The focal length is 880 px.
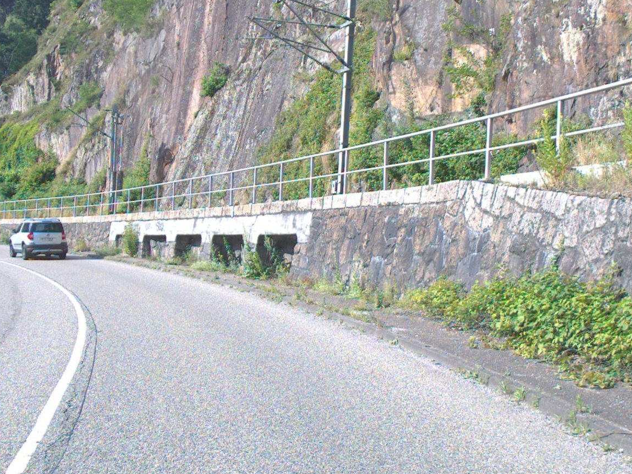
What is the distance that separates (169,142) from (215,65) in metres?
5.85

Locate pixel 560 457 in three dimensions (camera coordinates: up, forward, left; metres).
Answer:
(-1.49, 6.31, -1.72)

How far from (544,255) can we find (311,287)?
9.18 metres

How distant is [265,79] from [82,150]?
28392mm

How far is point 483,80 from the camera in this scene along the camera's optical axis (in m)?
27.7

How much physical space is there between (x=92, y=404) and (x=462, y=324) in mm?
6468

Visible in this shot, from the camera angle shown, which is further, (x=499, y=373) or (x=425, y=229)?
(x=425, y=229)

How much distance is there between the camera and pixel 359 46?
4025 centimetres

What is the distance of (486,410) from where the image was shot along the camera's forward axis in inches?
309

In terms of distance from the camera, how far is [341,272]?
63.7 ft

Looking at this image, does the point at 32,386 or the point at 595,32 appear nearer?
the point at 32,386

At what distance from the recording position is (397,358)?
10.9 meters

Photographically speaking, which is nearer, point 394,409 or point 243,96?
point 394,409

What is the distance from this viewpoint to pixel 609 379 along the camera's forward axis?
8291 mm

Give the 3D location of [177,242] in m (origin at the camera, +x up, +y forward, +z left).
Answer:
(-0.19, 32.18, 5.10)

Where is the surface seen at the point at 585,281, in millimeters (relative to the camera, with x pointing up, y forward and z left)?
(-501, 10571, -3188)

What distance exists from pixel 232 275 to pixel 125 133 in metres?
40.8

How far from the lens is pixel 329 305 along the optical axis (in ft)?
54.5

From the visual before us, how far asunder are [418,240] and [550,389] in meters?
8.66

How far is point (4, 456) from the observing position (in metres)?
6.14

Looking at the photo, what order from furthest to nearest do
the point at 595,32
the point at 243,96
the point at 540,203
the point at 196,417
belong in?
the point at 243,96 > the point at 595,32 > the point at 540,203 > the point at 196,417

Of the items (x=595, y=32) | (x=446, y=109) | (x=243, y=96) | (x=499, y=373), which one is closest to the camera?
(x=499, y=373)

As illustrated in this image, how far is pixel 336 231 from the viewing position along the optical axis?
20.3m
